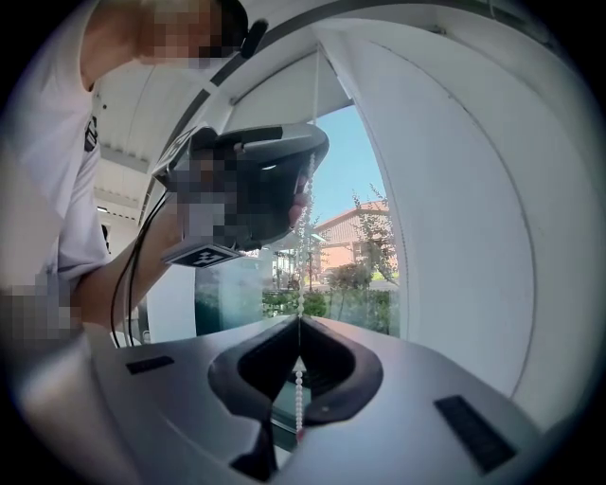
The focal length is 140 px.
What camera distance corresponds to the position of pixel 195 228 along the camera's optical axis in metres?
0.100

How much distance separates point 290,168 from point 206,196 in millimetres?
80

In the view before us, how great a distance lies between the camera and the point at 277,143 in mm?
101

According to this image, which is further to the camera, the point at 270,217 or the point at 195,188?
the point at 270,217

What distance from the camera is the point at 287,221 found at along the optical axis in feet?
0.482

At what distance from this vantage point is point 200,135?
94mm

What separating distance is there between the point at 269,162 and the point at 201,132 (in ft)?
0.241

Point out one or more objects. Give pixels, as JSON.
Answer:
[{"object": "chain", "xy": [300, 276]}]

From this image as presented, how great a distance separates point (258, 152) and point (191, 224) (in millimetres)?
81

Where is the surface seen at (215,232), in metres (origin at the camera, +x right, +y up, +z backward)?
(-0.073, 0.009, -0.106)

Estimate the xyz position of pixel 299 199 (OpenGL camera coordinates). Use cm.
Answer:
(-0.5, 4.5, -14.2)

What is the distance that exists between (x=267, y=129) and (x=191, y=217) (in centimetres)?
9.7

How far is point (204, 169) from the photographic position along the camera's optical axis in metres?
0.099

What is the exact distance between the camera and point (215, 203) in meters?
0.105

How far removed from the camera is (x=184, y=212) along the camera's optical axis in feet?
0.321

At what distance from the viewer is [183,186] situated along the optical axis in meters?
0.096

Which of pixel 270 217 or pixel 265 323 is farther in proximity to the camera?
pixel 270 217
